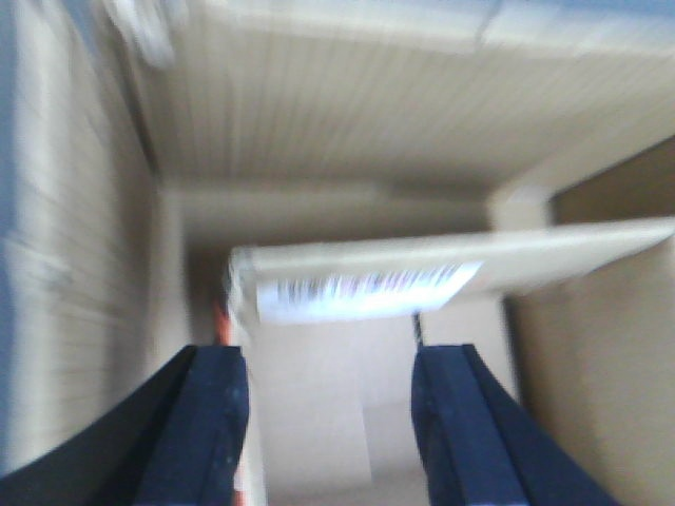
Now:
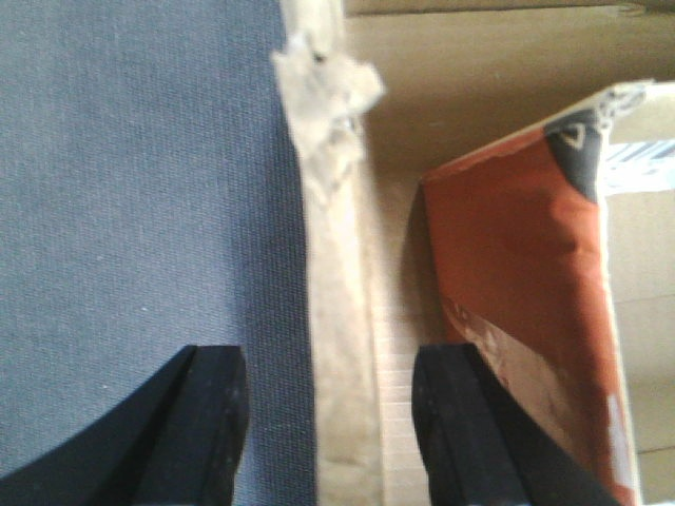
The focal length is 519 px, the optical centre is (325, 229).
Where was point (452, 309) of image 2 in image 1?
hidden
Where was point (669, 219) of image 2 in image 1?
[408, 332]
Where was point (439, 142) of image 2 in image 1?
hidden
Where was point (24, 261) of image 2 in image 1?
out of view
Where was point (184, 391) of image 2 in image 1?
on the gripper
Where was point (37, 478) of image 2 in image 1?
on the gripper
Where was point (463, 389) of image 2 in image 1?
on the gripper
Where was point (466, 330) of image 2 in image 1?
hidden
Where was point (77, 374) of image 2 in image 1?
out of view
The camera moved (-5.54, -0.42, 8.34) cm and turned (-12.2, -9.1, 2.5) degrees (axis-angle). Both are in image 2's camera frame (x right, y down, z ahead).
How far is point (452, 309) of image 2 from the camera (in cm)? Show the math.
Same point in image 1: hidden, so can't triangulate
Depth ≈ 21.5 cm
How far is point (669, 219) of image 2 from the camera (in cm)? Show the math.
Same point in image 1: (408, 332)
Lens distortion: small
Corrected for the turn = (408, 332) rotated by (12.2, 9.1, -2.5) degrees = (495, 216)
Parallax in x = 495 − 669 = -174 px
Pixels from centre = 495 − 325 = 170 px
Depth = (focal length × move right − pixels from centre × move ahead) ÷ parallax = (519 × (-5.54) − 170 × 8.34) ÷ (-174) = (-2875.26 − 1417.8) ÷ (-174) = -4293.06 ÷ (-174) = 24.7 cm
